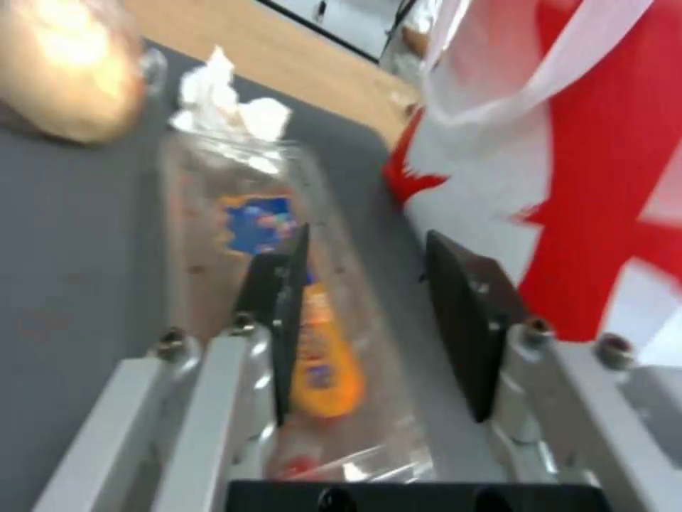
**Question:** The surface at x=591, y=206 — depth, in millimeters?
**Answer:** Looks like 199 mm.

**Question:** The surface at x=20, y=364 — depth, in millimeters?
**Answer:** Looks like 141 mm.

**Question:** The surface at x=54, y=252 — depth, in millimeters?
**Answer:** Looks like 173 mm.

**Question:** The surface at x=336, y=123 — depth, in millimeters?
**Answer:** Looks like 443 mm.

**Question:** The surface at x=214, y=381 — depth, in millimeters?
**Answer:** Looks like 68 mm.

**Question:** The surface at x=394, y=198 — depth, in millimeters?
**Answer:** Looks like 401 mm.

